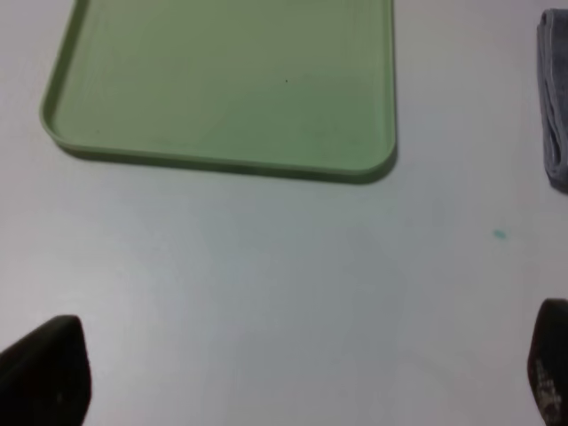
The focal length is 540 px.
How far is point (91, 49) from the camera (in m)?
0.447
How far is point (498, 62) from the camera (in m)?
0.476
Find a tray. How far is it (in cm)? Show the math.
Pixel: (221, 89)
Opposite edges: (47, 91), (395, 91)
Span in the image = 395 − 47 = 348 px
True span ≈ 27.3 cm
Depth = focal length × true span / span in the image = 540 × 27.3 / 348 = 42.4 cm
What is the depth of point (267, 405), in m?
0.333
